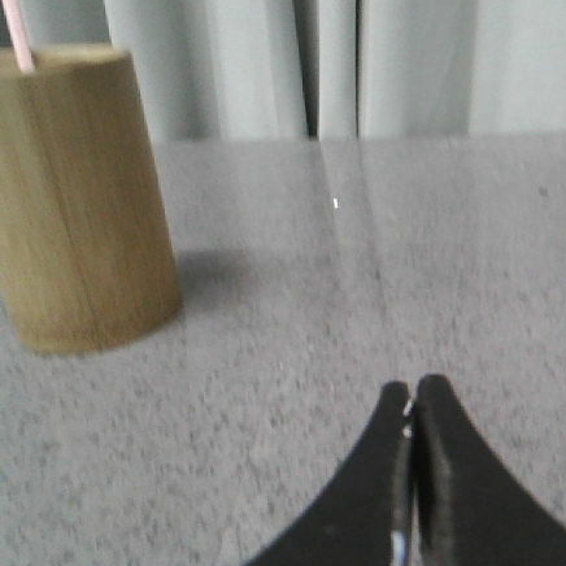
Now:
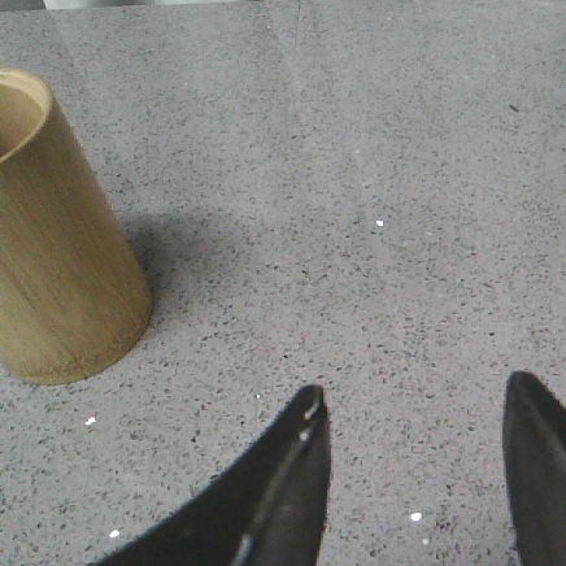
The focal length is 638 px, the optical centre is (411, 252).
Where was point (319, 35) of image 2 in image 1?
[364, 154]
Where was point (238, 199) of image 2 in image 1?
[276, 241]
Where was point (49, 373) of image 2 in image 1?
[66, 336]
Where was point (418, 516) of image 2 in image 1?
hidden
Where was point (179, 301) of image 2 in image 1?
[207, 302]
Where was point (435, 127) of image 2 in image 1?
[468, 202]
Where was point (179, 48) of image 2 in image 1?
[238, 160]
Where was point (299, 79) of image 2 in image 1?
[342, 176]
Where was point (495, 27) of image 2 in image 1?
[523, 150]
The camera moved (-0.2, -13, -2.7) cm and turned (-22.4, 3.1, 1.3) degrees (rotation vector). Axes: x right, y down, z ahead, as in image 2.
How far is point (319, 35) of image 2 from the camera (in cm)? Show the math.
Match in image 1: (364, 154)
Lens distortion: small
Corrected for the turn = (364, 154) rotated by (22.4, -3.1, -1.3) degrees = (313, -133)
Shift in y = -133 - 35 = -168 px
Pixels from centre = -133 - 252 = -385 px
Depth = (focal length · move down - pixels from centre · move ahead) / shift = (638 · (-13) - (-385) · (-2.7)) / (-168) = (-8294 - 1039.5) / (-168) = -9333.5 / (-168) = 55.6 cm
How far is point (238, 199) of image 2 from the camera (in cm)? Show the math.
Match in image 1: (276, 241)
Lens distortion: small
Corrected for the turn = (276, 241) rotated by (22.4, -3.1, -1.3) degrees = (222, -22)
Shift in y = -22 - 199 = -221 px
Pixels from centre = -22 - 252 = -274 px
Depth = (focal length · move down - pixels from centre · move ahead) / shift = (638 · (-13) - (-274) · (-2.7)) / (-221) = (-8294 - 739.8) / (-221) = -9033.8 / (-221) = 40.9 cm
